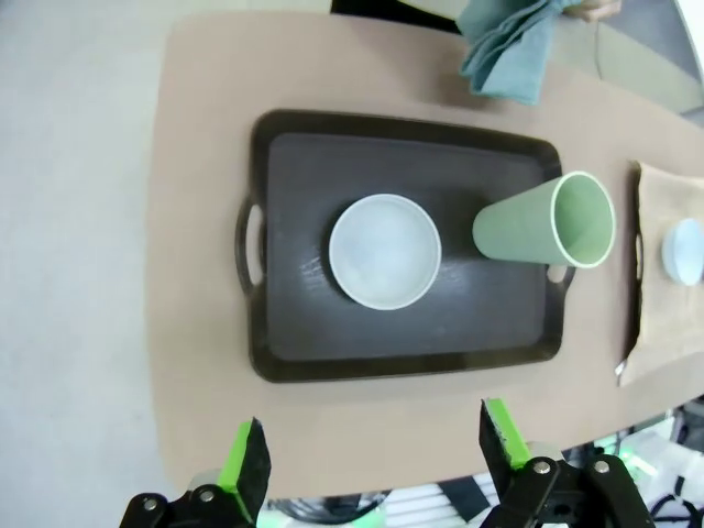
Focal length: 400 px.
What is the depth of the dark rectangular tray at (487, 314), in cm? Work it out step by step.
Real span ≈ 30.7 cm
Edge pixels: (396, 118), (409, 373)
Apparent span = √((409 - 396)² + (373 - 118)²) = 255 px
Distance from the camera = focal length · real span / apparent span = 400 · 30.7 / 255 = 48.2 cm
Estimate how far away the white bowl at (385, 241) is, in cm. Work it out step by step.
Real span ≈ 13.2 cm
Edge pixels: (385, 194), (385, 309)
Apparent span = 309 - 194 = 115 px
Distance from the camera = focal length · real span / apparent span = 400 · 13.2 / 115 = 45.9 cm
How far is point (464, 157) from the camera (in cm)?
49.3
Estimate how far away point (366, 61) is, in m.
0.456
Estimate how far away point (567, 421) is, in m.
0.581
